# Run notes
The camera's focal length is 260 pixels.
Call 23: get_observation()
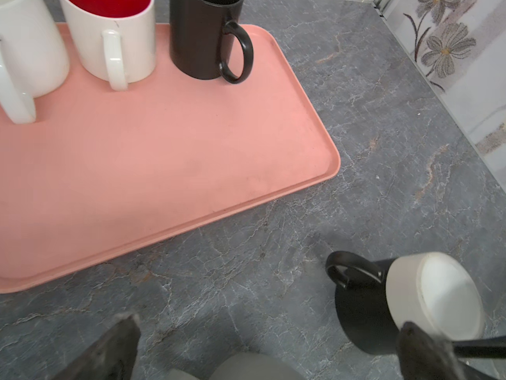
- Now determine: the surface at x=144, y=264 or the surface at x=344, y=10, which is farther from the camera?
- The surface at x=344, y=10, I'd say.
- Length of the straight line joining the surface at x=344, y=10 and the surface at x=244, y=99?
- I'd say 38.6 cm.
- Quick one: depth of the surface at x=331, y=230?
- Depth: 31.7 cm.
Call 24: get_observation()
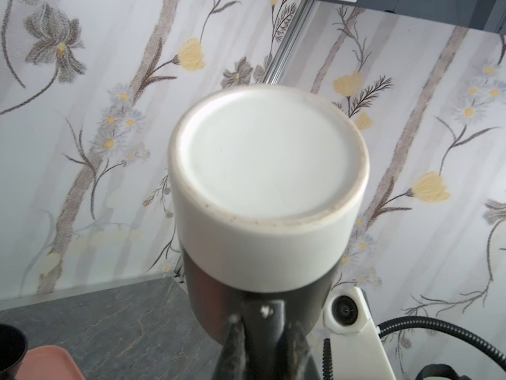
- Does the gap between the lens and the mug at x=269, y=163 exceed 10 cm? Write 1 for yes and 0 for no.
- 0
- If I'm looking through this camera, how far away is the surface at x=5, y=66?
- It's about 40.6 cm away.
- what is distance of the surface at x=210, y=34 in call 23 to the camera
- Depth: 29.8 cm.
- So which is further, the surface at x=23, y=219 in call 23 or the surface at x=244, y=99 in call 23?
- The surface at x=244, y=99 in call 23 sits farther back.
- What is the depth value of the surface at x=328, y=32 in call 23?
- Around 49.9 cm.
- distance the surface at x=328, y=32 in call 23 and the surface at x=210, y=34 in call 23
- Straight line: 30.8 cm.
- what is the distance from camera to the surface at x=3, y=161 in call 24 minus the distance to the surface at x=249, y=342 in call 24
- Roughly 37.6 cm farther from the camera.
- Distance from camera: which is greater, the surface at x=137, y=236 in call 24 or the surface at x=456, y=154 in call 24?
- the surface at x=137, y=236 in call 24
